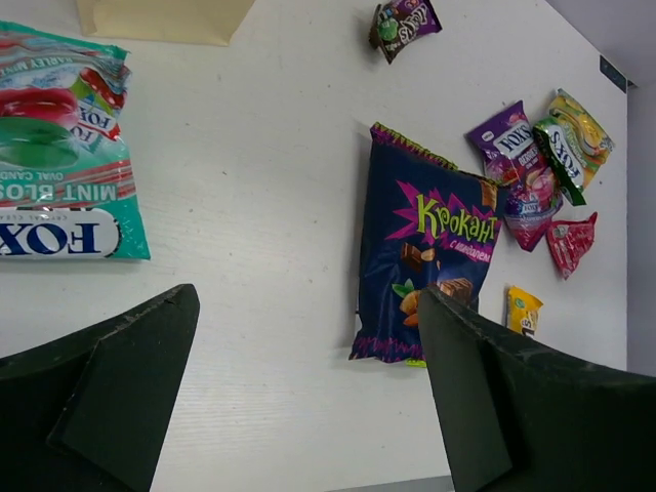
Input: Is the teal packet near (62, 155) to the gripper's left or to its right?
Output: Left!
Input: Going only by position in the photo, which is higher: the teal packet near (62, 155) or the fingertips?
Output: In the photo, the teal packet near (62, 155) appears higher than the fingertips.
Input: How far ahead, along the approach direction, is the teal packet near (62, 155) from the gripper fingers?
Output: I'd say 12.2cm.
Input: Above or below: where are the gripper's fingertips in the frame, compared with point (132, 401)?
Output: The gripper's fingertips appear above point (132, 401) in the frame.
